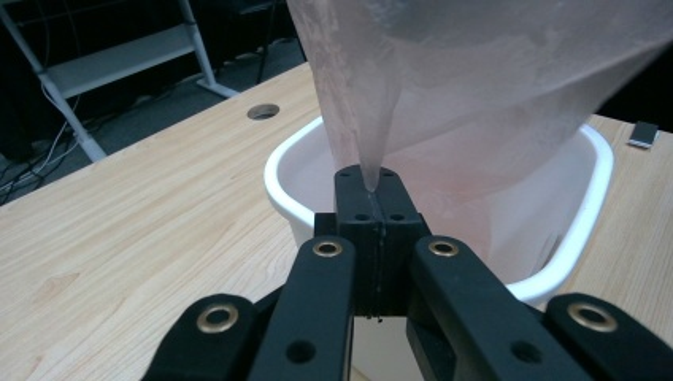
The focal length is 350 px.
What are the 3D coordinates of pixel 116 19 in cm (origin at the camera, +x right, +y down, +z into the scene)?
(-107.7, -83.7, 167.1)

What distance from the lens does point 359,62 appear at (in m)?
0.122

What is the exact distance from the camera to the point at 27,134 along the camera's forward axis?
1.653m

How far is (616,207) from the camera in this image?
12.80 inches

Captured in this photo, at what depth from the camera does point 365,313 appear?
0.291ft

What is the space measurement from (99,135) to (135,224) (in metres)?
1.770

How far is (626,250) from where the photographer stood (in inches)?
11.37

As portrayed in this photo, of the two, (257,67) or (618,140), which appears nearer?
(618,140)

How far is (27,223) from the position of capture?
373 millimetres

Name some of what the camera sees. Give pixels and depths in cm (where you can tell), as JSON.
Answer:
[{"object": "film", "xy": [476, 78]}, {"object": "bin", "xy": [280, 169], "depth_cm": 15.5}]

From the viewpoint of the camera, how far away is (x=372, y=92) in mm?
122

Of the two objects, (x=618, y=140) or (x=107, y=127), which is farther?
(x=107, y=127)

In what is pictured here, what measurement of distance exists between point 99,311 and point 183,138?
0.263 m

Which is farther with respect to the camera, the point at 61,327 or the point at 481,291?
the point at 61,327

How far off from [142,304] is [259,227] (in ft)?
0.386

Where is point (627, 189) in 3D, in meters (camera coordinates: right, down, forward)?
(0.290, -0.001, 0.341)

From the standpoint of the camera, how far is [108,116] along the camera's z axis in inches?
74.11

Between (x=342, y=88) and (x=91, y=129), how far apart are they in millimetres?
2139
